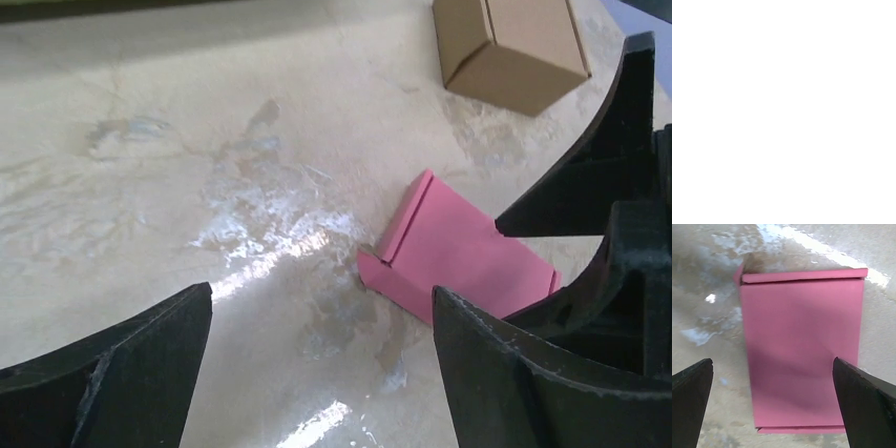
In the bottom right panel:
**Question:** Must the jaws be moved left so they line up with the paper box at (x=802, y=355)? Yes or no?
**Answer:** No

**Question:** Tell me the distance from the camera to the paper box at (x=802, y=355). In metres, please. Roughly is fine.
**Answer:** Around 0.15m

